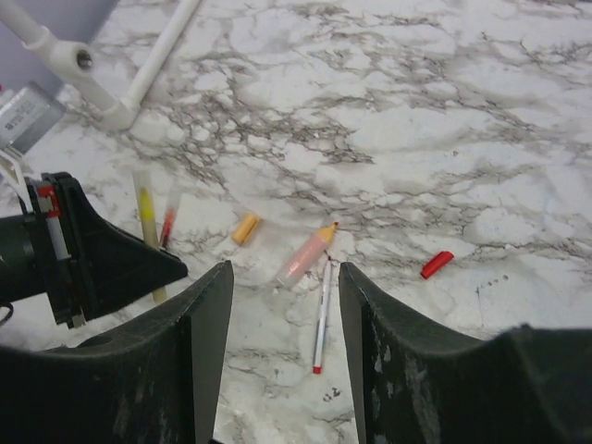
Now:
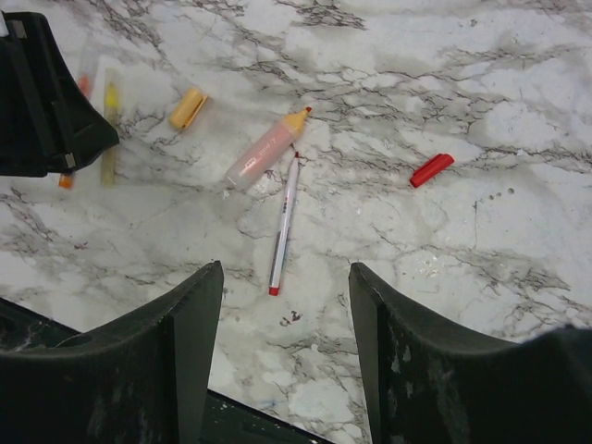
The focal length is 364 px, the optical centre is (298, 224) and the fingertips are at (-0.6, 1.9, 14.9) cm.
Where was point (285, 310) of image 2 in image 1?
[327, 387]
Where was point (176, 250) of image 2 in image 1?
[236, 338]
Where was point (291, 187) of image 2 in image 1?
[326, 284]
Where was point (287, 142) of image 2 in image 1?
[321, 249]
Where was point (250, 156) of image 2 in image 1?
[293, 261]
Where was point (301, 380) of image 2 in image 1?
out of view
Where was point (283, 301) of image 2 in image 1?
[325, 379]
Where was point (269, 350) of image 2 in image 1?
[315, 424]
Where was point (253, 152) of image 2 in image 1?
[296, 257]
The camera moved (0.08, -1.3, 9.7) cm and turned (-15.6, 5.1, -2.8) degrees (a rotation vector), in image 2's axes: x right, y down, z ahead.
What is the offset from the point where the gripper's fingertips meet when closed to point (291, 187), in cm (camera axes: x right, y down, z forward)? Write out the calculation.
Same point in image 1: (326, 284)
Lens distortion: small
With the camera's turn undone = (326, 284) rotated by (15.6, -5.1, 2.8) degrees = (293, 185)
Parallax in x = 293 - 291 = 2 px, too small to triangulate
Depth ~ 34.1 cm
Right of the camera = (x - centre x) * depth / focal length = (291 - 298) * 34.1 / 364 = -0.7 cm
Down from the camera = (y - centre y) * depth / focal length = (187 - 224) * 34.1 / 364 = -3.5 cm
From the fingertips = (right, down, depth) - fingertips = (-0.7, -3.5, 34.1) - (-0.6, 1.9, 14.9) = (-0.1, -5.4, 19.2) cm
Between the fingers? no
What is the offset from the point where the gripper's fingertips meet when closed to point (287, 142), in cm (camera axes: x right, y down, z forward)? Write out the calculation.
Same point in image 1: (321, 249)
Lens distortion: small
With the camera's turn undone = (321, 249) rotated by (15.6, -5.1, 2.8) degrees = (290, 149)
Parallax in y = 149 - 142 = 7 px, too small to triangulate
Depth ~ 33.9 cm
Right of the camera = (x - centre x) * depth / focal length = (287 - 298) * 33.9 / 364 = -1.0 cm
Down from the camera = (y - centre y) * depth / focal length = (142 - 224) * 33.9 / 364 = -7.6 cm
From the fingertips = (right, down, depth) - fingertips = (-1.0, -7.6, 33.9) - (-0.6, 1.9, 14.9) = (-0.4, -9.5, 19.0) cm
Between the fingers? no
